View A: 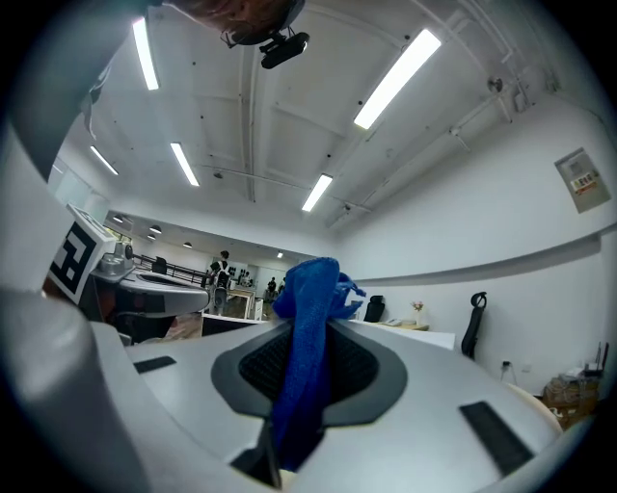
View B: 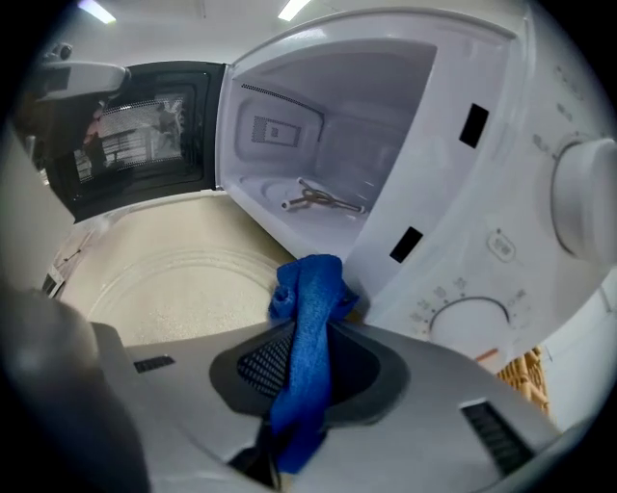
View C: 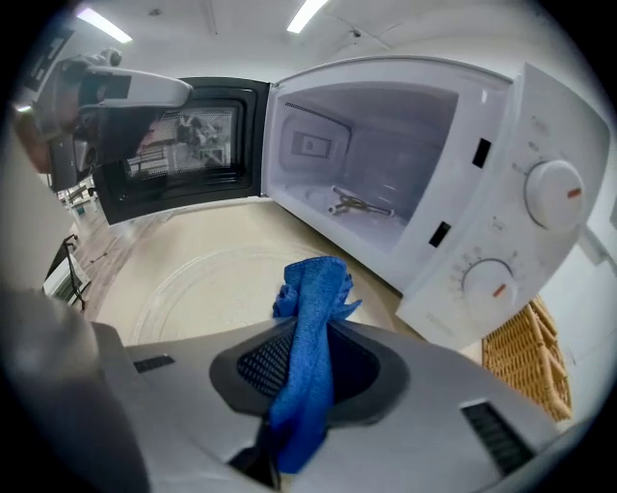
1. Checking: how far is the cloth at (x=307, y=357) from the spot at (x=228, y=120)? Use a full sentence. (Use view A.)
The 3D distance between the cloth at (x=307, y=357) and the spot at (x=228, y=120) comes to 10.7ft.
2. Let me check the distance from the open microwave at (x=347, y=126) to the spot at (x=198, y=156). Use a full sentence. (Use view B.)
The 3D distance between the open microwave at (x=347, y=126) and the spot at (x=198, y=156) comes to 1.1ft.
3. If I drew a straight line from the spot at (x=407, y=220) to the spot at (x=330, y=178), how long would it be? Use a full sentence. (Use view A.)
A string stretched from the spot at (x=407, y=220) to the spot at (x=330, y=178) would measure 4.8ft.
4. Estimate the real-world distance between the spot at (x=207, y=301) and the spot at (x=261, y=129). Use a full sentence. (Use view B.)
The spot at (x=207, y=301) and the spot at (x=261, y=129) sit about 1.1ft from each other.
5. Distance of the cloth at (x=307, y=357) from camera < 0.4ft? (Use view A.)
yes
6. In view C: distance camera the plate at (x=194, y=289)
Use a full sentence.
The range from the camera to the plate at (x=194, y=289) is 0.4ft.
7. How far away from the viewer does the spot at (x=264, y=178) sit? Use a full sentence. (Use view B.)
The distance between the lens and the spot at (x=264, y=178) is 0.9ft.
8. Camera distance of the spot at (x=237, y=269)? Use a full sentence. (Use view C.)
Looking through the camera, the spot at (x=237, y=269) is about 0.5ft away.
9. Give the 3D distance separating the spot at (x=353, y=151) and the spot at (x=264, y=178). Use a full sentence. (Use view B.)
The Euclidean distance from the spot at (x=353, y=151) to the spot at (x=264, y=178) measures 0.7ft.
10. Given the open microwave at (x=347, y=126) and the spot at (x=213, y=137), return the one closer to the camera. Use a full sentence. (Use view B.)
Looking at the open microwave at (x=347, y=126) and the spot at (x=213, y=137), what sits nearer the lens is the spot at (x=213, y=137).
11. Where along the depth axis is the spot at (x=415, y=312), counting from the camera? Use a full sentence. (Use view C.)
In camera coordinates, the spot at (x=415, y=312) has a depth of 0.4ft.
